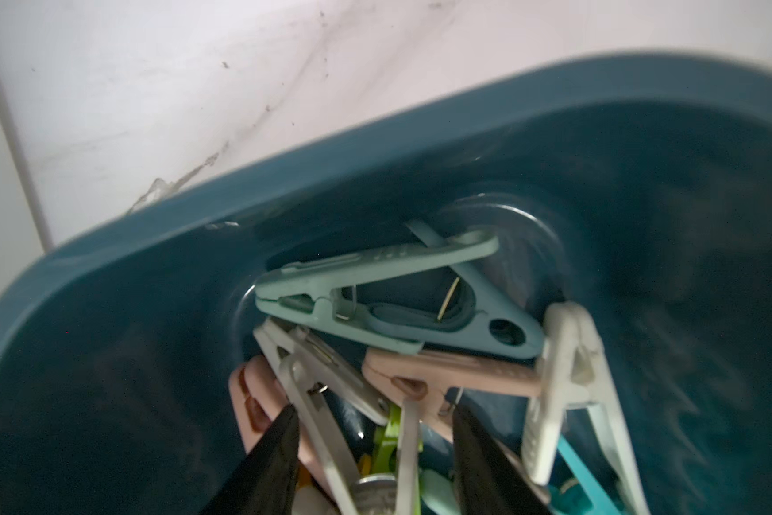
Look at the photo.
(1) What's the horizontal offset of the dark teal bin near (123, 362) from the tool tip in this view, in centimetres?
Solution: Left by 6.1 centimetres
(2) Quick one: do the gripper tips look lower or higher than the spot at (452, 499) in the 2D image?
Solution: Higher
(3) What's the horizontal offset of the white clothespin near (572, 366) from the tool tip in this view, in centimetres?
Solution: Right by 6.2 centimetres
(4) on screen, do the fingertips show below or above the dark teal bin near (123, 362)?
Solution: Below
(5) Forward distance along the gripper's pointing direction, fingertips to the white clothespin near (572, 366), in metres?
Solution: 0.007 metres
